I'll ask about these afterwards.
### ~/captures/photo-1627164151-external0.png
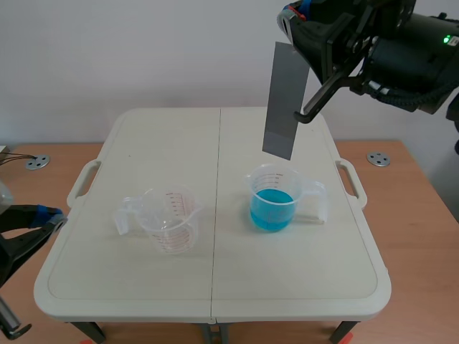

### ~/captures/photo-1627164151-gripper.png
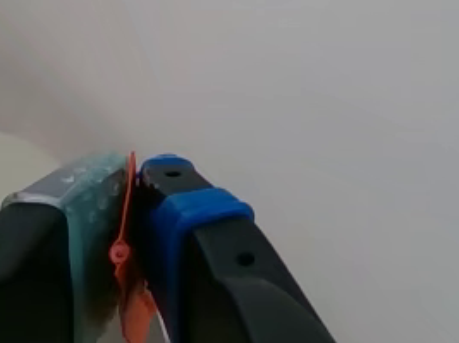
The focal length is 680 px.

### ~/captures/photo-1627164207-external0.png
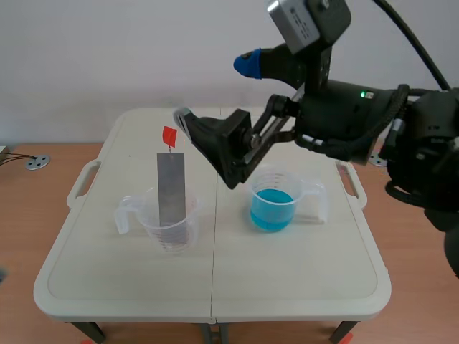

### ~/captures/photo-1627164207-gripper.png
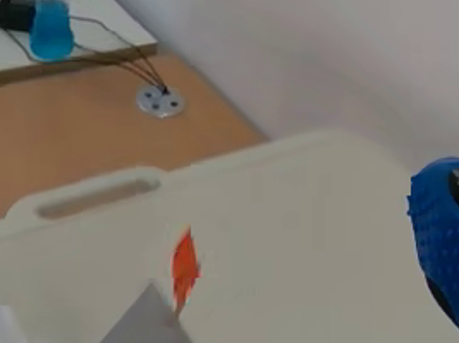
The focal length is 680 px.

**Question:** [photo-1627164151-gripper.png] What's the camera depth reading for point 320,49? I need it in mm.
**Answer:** 642 millimeters

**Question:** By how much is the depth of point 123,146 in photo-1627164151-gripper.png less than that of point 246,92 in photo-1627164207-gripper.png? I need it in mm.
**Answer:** 215 millimeters

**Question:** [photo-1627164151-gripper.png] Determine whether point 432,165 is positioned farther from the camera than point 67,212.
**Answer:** yes

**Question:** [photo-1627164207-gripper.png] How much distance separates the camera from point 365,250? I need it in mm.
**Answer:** 524 millimeters

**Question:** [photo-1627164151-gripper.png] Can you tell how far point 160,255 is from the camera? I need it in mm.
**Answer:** 108 millimeters

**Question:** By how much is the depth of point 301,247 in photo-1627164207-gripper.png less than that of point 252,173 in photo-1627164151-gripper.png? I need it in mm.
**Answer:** 190 millimeters

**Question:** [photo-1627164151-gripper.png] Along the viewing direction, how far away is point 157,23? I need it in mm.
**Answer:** 740 millimeters

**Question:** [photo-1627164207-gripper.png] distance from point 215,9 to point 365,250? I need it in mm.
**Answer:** 590 millimeters

